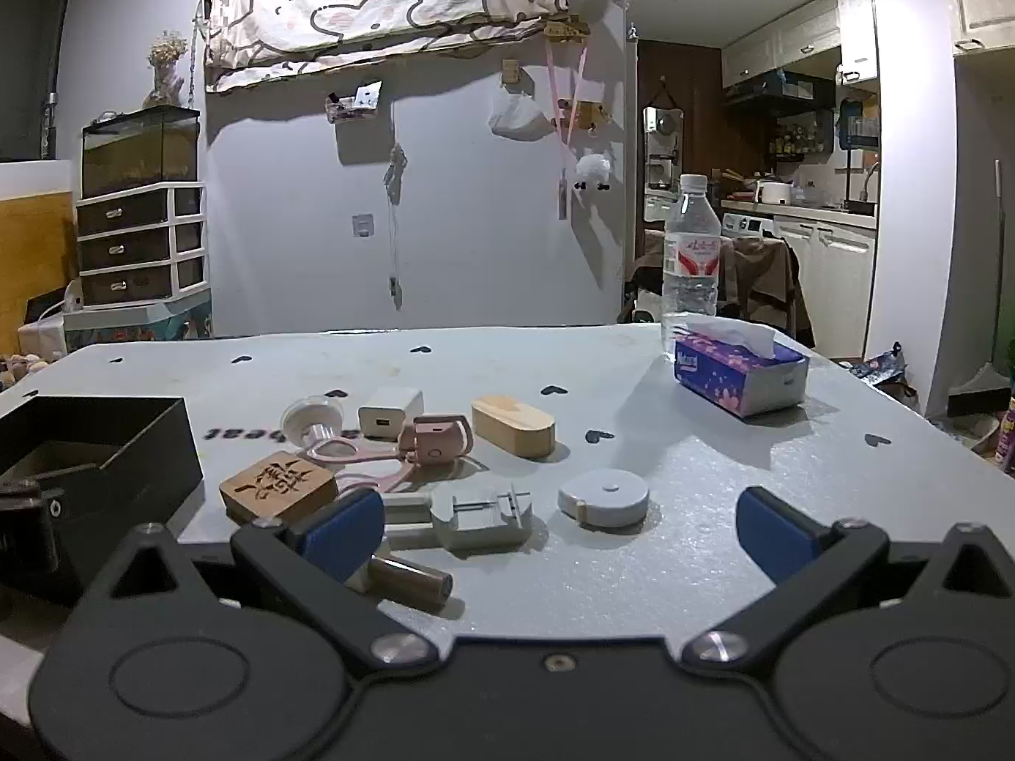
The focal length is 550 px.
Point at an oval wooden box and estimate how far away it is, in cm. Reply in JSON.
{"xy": [512, 425], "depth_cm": 42.2}
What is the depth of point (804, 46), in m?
2.188
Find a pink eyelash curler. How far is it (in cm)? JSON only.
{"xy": [436, 442], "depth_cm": 39.4}
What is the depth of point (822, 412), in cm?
50.0
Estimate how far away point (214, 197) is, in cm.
120.4
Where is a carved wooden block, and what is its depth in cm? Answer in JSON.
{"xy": [278, 484], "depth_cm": 32.9}
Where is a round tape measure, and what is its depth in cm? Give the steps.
Position in the image: (602, 497)
Endpoints: (557, 499), (649, 499)
Apparent size = 649 − 557 = 92 px
Real size ≈ 5.9 cm
Depth = focal length × real size / apparent size = 550 × 5.9 / 92 = 35.3 cm
